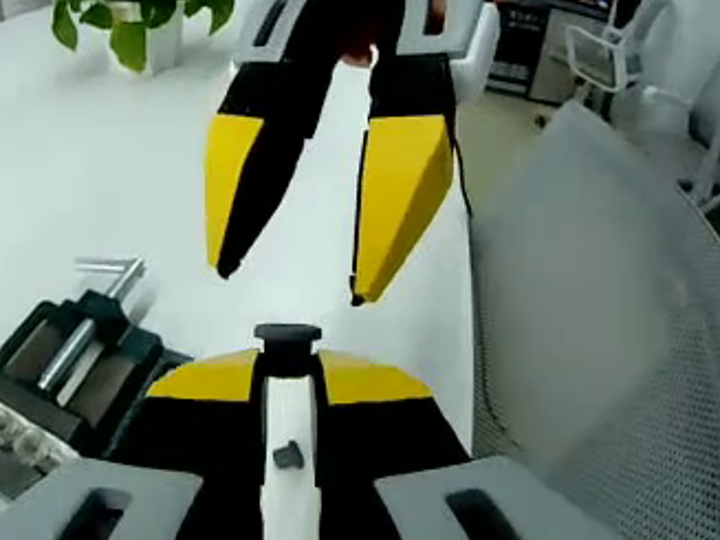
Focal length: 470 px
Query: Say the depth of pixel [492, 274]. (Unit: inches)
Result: about 16.1 in
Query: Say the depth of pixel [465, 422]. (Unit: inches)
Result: about 12.0 in
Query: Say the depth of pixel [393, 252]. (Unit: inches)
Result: about 4.6 in
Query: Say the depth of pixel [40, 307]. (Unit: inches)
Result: about 11.6 in
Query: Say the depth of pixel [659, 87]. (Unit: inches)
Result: about 74.6 in
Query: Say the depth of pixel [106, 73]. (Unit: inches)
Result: about 26.0 in
